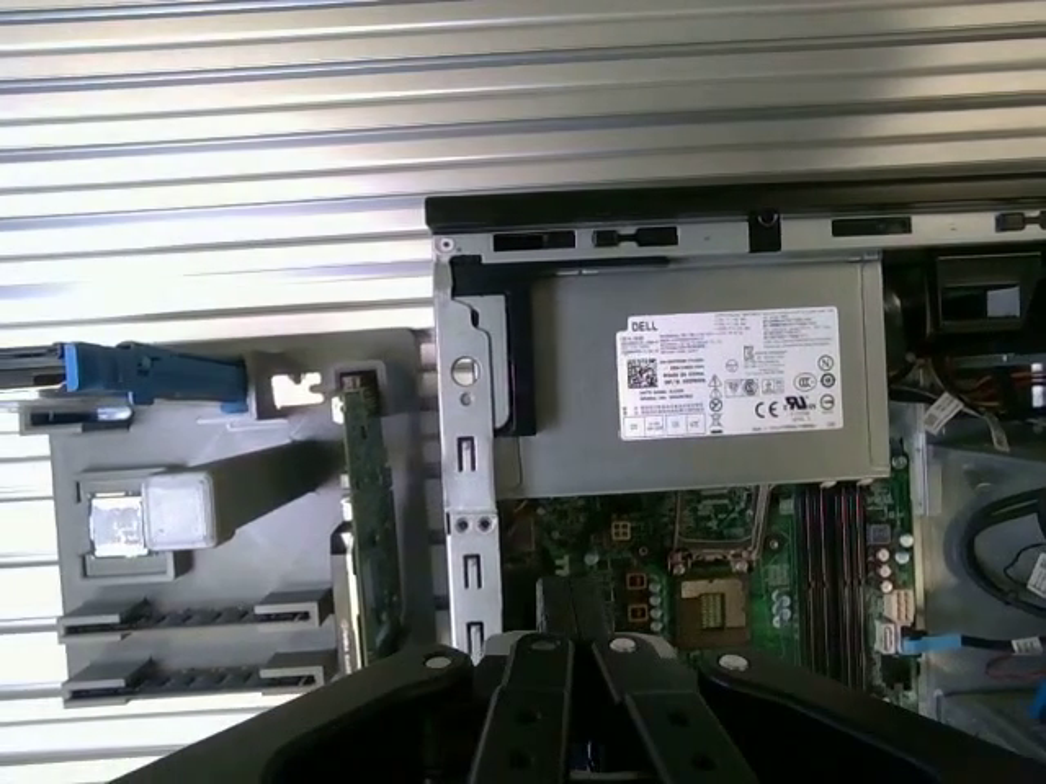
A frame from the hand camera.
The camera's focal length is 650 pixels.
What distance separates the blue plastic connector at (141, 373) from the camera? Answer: approx. 24.7cm
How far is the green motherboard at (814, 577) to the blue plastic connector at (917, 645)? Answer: approx. 6.5cm
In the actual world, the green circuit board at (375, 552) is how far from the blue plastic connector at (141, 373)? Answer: approx. 13.7cm
